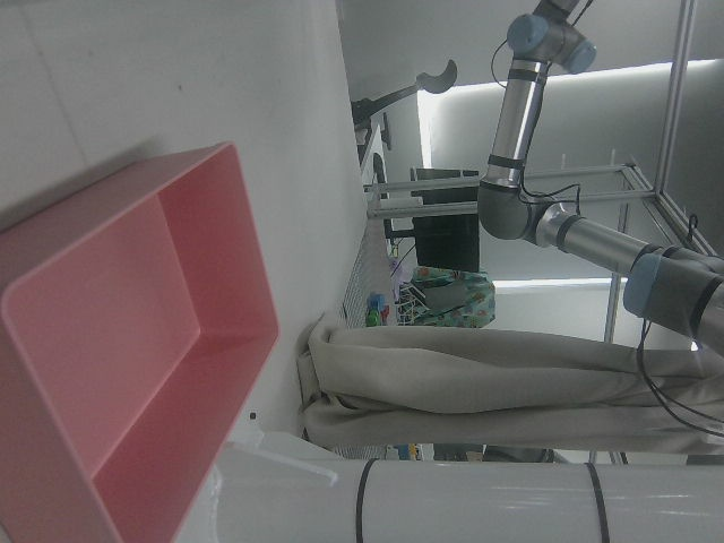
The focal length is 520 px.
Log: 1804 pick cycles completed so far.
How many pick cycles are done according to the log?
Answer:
The log says 1804 pick cycles are done.
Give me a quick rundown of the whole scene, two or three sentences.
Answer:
An empty pink open-topped box sits on a white surface close to the camera, and the view is turned sideways. Folded grey fabric and a white cylinder with dark bands are next to it. A jointed silver robot arm, metal framing and some clutter are in the background.
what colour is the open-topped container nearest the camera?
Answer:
Pink
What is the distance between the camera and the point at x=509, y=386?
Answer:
955 millimeters
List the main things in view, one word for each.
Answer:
Box, fabric, arm, frame, cylinder
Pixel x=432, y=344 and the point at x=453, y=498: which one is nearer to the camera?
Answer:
the point at x=453, y=498
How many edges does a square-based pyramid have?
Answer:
Eight edges
